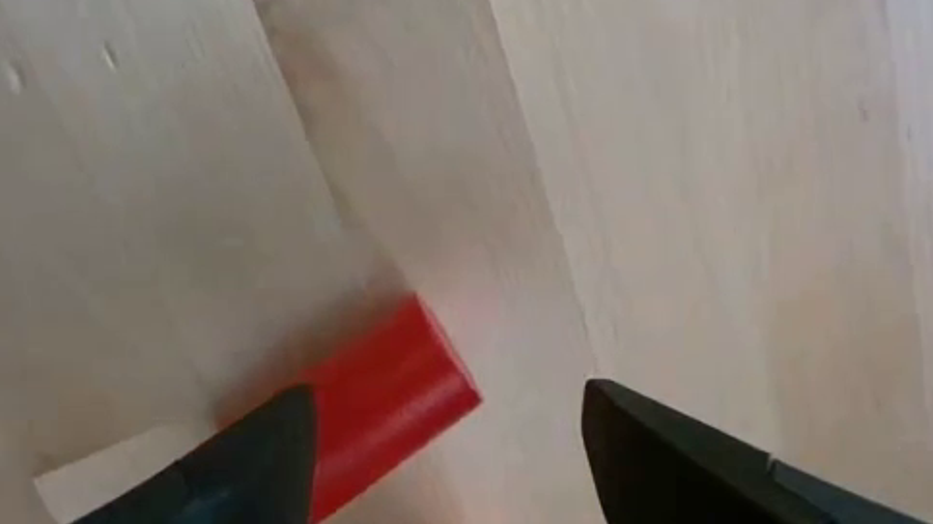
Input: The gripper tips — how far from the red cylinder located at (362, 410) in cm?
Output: 2.8
